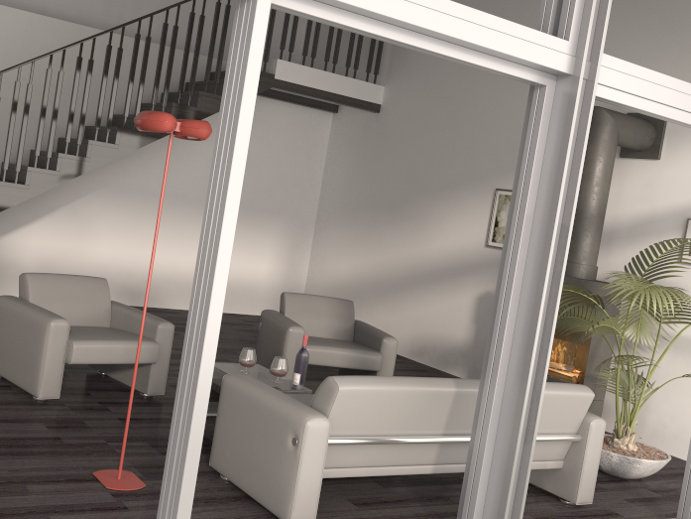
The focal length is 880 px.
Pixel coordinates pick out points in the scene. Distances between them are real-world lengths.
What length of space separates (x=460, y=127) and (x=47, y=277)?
4.91 m

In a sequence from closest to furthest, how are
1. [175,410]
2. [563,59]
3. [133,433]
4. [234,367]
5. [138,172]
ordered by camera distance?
[175,410] < [563,59] < [133,433] < [234,367] < [138,172]

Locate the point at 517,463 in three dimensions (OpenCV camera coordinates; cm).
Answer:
(77, 92, 406)

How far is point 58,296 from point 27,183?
2632 millimetres

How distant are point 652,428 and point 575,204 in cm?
384

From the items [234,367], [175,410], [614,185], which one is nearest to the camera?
[175,410]

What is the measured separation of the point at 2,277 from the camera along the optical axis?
915 centimetres

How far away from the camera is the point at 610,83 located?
13.3 feet

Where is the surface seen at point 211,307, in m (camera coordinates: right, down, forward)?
(-0.47, 0.17, 3.06)

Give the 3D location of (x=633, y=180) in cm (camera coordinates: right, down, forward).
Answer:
(242, -67, 753)

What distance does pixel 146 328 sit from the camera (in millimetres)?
5956

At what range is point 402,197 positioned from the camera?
9979mm

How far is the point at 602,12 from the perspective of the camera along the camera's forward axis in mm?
3947

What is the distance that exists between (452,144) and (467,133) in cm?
23

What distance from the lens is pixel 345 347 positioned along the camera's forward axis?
6904mm

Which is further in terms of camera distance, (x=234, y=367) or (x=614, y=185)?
(x=614, y=185)

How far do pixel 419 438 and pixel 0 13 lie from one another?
676 centimetres

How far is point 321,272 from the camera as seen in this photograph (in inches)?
438

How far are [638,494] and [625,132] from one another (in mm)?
2912

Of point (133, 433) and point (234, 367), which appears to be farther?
point (234, 367)

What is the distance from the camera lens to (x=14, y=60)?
351 inches

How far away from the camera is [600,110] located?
7.07 m

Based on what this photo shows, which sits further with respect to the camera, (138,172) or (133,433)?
(138,172)
